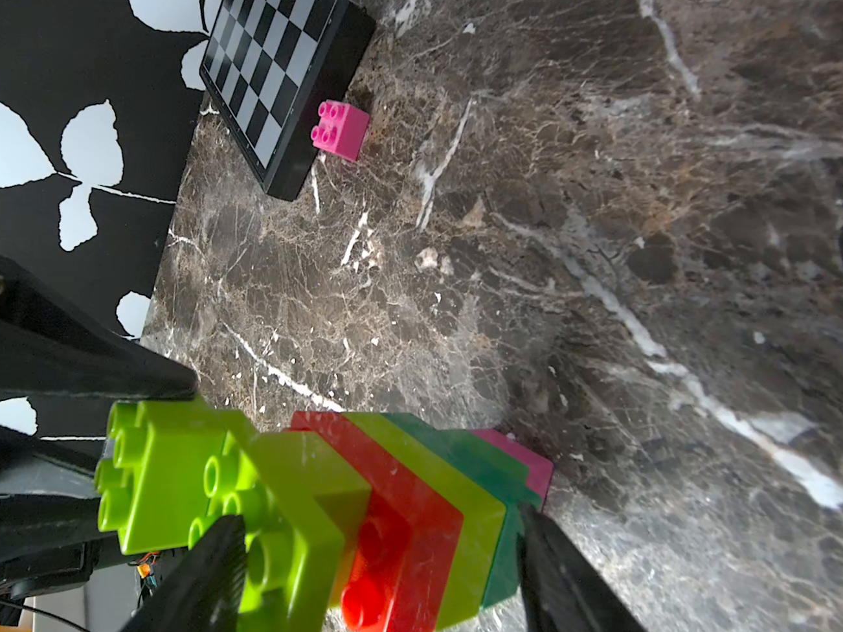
Operator: Is the gripper going to be short of the black-and-grey checkered board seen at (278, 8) even after moving 60 cm in the direction it points? Return a boolean.
Robot: false
Operator: Horizontally speaking, is the black-and-grey checkered board right of the tool tip? Return a boolean.
Robot: false
Operator: how much up/down does the arm need to go, in the gripper's frame, to face the black-and-grey checkered board straight on
Measure in cm.
Robot: up by 11.8
